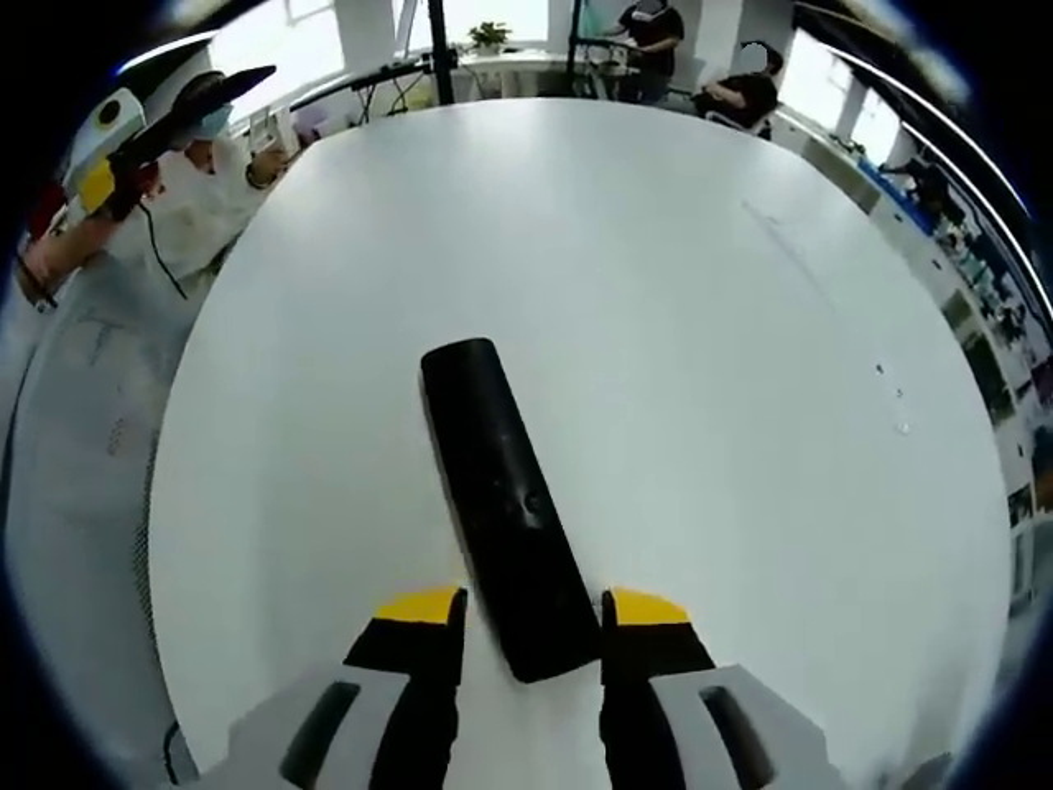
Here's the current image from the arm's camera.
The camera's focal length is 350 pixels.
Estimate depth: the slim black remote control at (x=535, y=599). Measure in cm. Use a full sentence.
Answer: The slim black remote control at (x=535, y=599) is at a depth of 11.1 centimeters.
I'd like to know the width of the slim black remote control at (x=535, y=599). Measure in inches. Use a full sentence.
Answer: From the image, the width of the slim black remote control at (x=535, y=599) is estimated at 1.4 inches.
